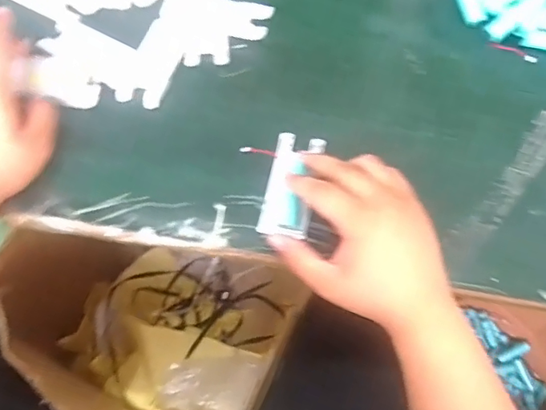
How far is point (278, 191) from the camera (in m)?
0.446
